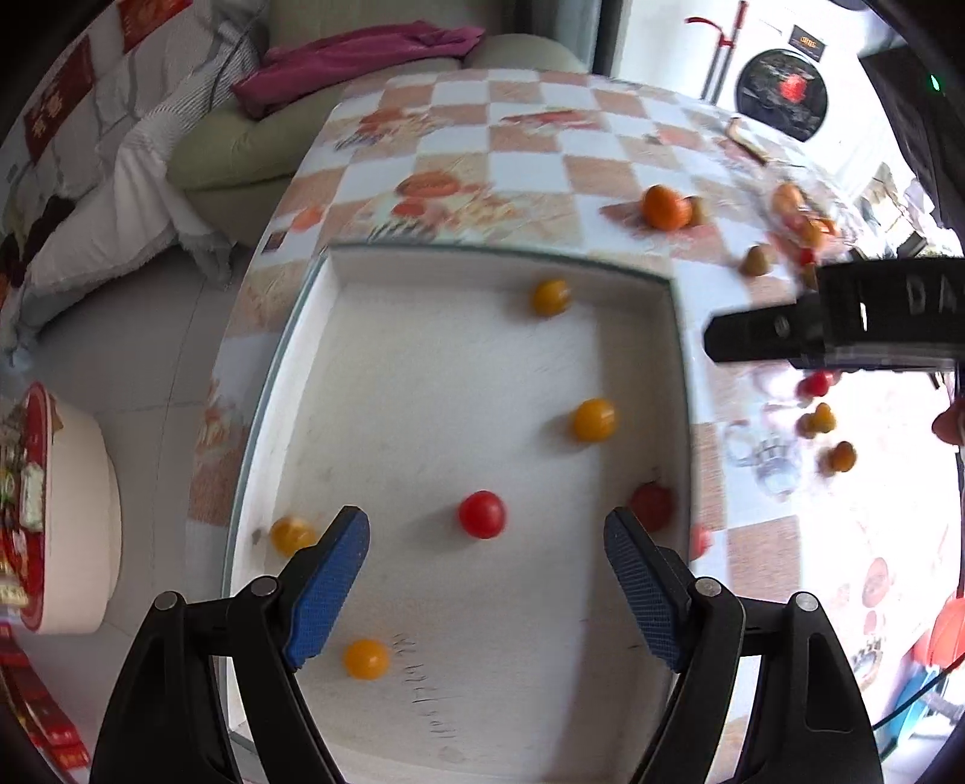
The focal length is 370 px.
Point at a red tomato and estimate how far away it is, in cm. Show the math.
Pixel: (480, 513)
Opposite edges: (472, 493), (494, 537)
Size in pixels = sqrt((494 - 472)^2 + (537 - 493)^2) = 49 px
Physical size ≈ 2.2 cm
Depth = focal length * physical size / size in pixels = 370 * 2.2 / 49 = 16.6 cm
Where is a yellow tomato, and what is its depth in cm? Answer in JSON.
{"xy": [365, 658], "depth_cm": 13.2}
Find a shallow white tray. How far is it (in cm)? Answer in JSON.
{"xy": [675, 361], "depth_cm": 17.1}
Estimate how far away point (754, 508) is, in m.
0.174
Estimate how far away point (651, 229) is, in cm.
24.3
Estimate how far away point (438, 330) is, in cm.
20.7
